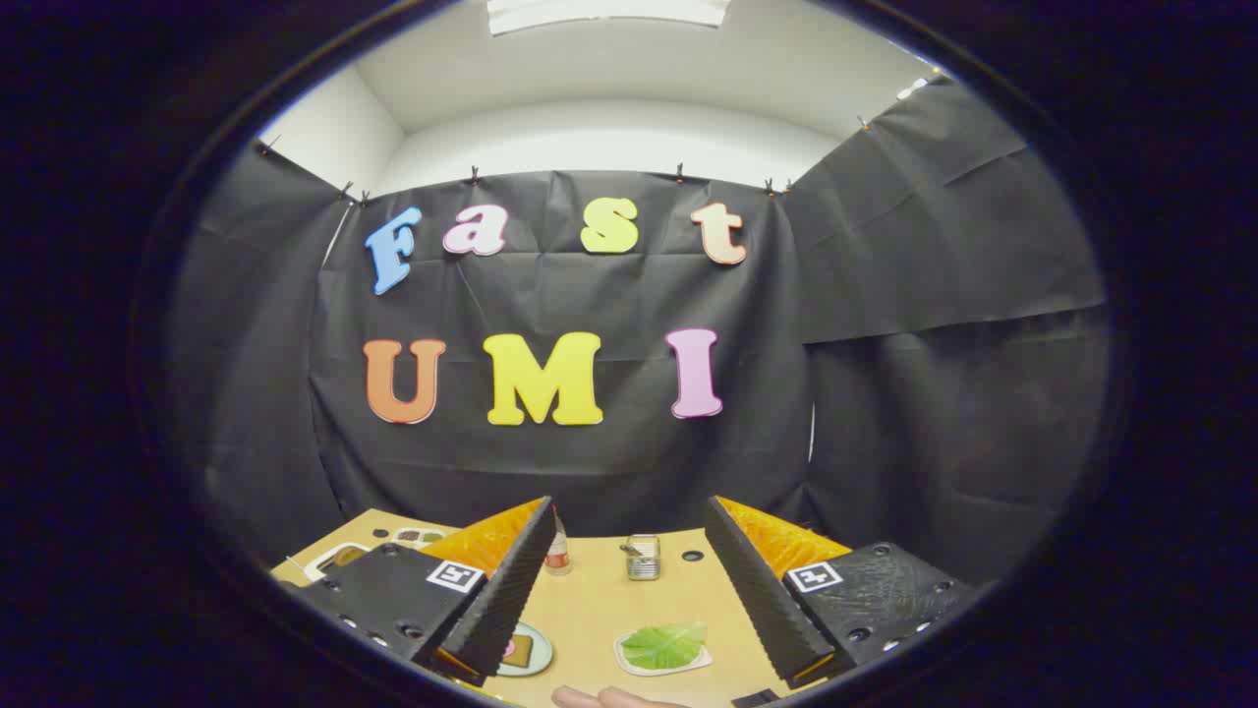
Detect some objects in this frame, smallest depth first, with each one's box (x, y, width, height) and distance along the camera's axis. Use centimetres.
- clear plastic bottle: [544, 509, 28, 66]; 54.5 cm
- orange letter: [364, 339, 81, 85]; 78.9 cm
- blue letter: [366, 206, 55, 90]; 81.6 cm
- pink letter: [443, 205, 65, 51]; 89.0 cm
- yellow letter: [484, 332, 118, 94]; 92.8 cm
- yellow letter: [581, 198, 57, 55]; 96.6 cm
- black curtain: [311, 172, 503, 364]; 96.8 cm
- pink letter: [665, 328, 57, 91]; 96.9 cm
- orange letter: [691, 203, 56, 63]; 101.2 cm

